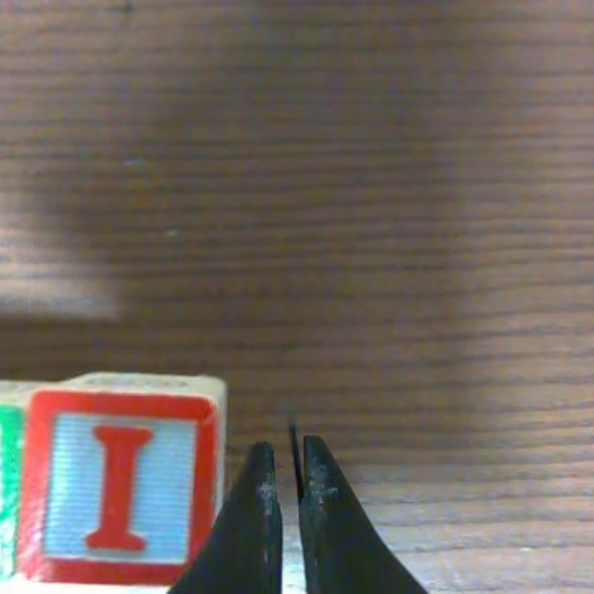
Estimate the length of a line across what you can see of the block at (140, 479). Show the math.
Real span ≈ 3.0 cm
Endpoints: (23, 474), (219, 483)
Apparent span = √((219 − 23)² + (483 − 474)²) = 196 px
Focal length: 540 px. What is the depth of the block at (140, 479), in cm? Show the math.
Depth = focal length × real span / apparent span = 540 × 3.0 / 196 = 8.3 cm
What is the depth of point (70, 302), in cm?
11.5
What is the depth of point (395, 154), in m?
0.12
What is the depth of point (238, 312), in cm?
11.7
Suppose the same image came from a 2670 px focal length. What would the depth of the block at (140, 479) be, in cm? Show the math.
Depth = focal length × real span / apparent span = 2670 × 3.0 / 196 = 40.9 cm
